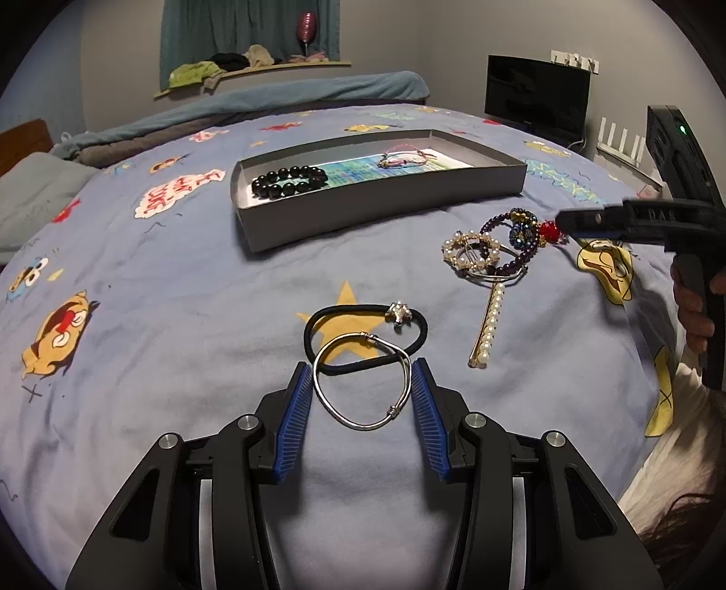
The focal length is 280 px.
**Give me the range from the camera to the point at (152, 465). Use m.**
0.049 metres

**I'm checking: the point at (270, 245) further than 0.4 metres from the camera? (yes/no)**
no

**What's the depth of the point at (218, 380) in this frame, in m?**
0.114 metres

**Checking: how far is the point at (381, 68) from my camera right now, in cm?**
186.5 centimetres

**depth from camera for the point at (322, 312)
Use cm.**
14.5 centimetres

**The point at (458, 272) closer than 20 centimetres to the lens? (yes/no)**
yes

